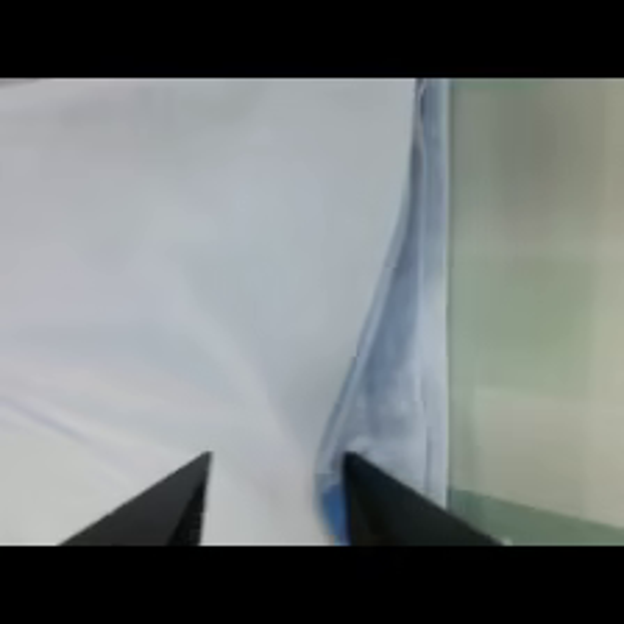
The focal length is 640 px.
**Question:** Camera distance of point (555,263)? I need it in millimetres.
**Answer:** 173mm

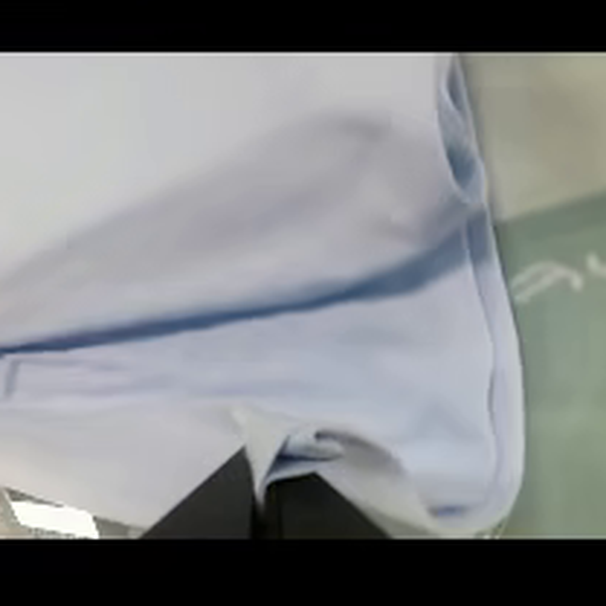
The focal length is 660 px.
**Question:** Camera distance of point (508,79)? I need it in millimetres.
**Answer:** 206mm

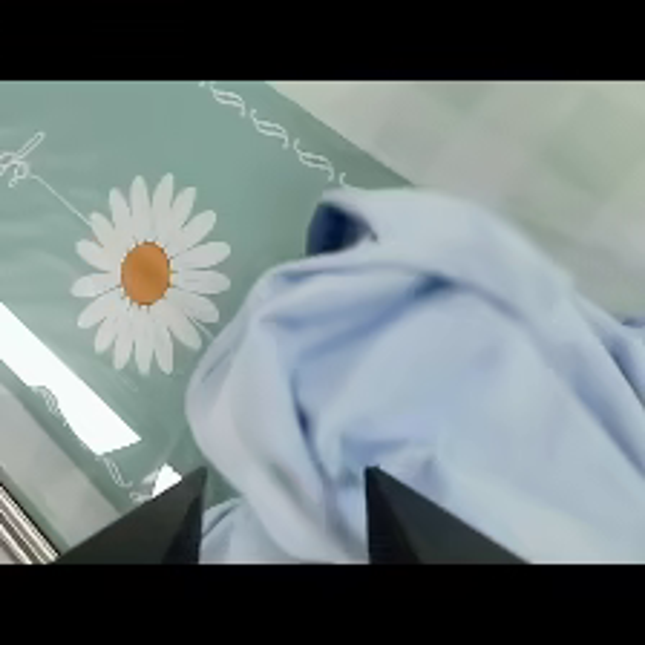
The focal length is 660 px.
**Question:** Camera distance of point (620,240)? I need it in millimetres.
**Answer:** 305mm

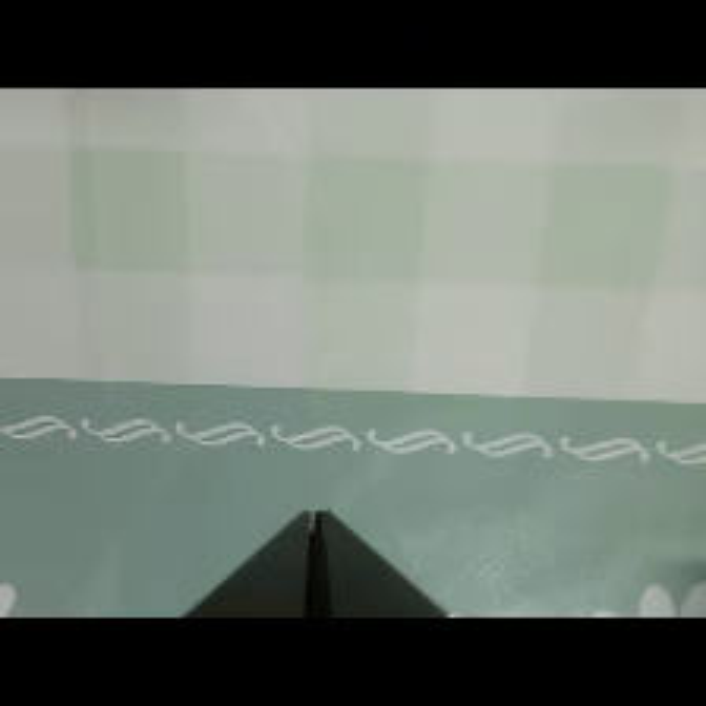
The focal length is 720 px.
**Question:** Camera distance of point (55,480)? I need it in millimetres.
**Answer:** 298mm

